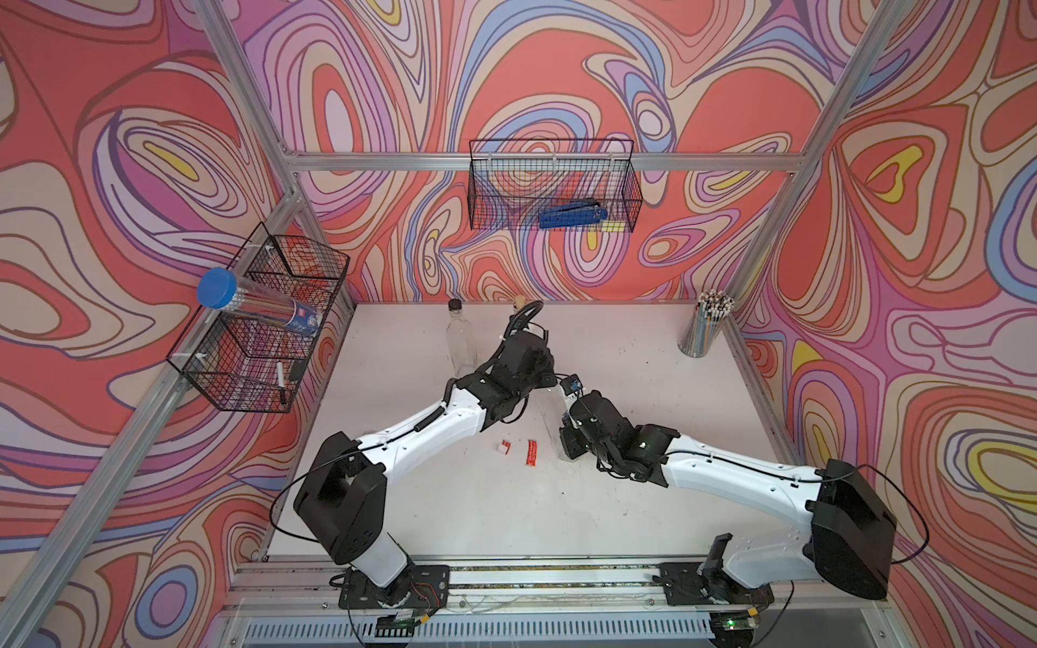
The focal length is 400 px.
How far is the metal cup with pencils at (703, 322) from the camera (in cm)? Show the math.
Edges: (685, 354), (721, 291)
True span ≈ 19.6 cm
Apparent span = √((721 - 685)² + (354 - 291)²) = 73 px
Depth = focal length · true span / apparent span = 400 · 19.6 / 73 = 107.4 cm
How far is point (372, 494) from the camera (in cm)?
42.2
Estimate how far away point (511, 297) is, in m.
1.259
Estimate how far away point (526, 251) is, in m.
1.132
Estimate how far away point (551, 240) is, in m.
1.106
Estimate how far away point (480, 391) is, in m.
0.608
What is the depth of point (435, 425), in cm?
52.1
